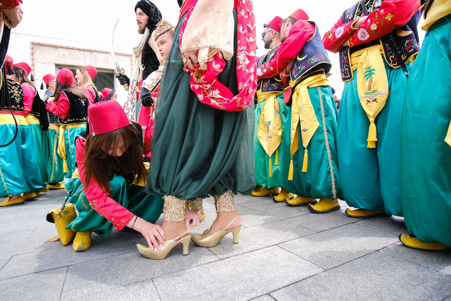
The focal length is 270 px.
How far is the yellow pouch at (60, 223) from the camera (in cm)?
152.8
